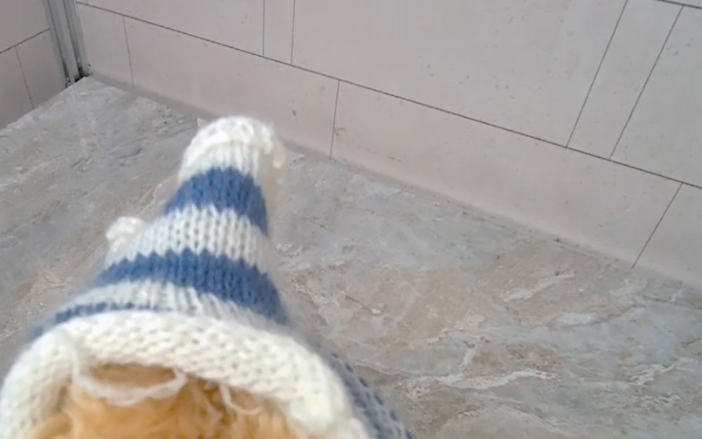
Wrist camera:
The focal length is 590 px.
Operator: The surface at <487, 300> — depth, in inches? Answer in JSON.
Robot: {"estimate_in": 21.8}
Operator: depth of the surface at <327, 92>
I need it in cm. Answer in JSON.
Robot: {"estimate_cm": 69.4}
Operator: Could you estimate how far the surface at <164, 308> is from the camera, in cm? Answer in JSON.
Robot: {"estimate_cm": 9.2}
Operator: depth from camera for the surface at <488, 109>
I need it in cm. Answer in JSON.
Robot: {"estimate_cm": 63.0}
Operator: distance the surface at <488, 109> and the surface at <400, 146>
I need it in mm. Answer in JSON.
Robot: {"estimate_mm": 99}
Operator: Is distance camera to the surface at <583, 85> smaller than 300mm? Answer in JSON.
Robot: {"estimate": false}
